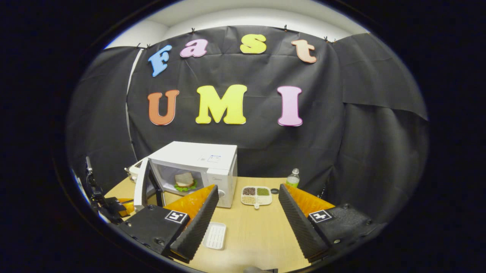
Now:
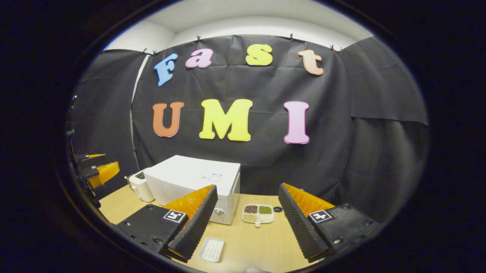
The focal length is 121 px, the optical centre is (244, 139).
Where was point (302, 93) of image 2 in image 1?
[295, 78]
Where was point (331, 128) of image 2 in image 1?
[323, 112]
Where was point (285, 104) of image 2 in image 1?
[279, 89]
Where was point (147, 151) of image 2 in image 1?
[144, 141]
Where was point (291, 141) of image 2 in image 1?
[285, 124]
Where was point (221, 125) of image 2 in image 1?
[217, 109]
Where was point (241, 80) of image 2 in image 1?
[235, 67]
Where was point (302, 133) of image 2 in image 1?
[295, 116]
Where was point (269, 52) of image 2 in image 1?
[263, 41]
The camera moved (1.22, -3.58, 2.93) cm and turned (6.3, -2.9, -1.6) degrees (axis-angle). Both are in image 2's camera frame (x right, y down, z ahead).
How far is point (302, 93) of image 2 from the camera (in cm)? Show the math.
In image 1: (295, 78)
Lens distortion: too large to triangulate
Estimated depth ~ 67.3 cm
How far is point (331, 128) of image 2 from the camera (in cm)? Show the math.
In image 1: (323, 112)
Lens distortion: too large to triangulate
Estimated depth ~ 65.7 cm
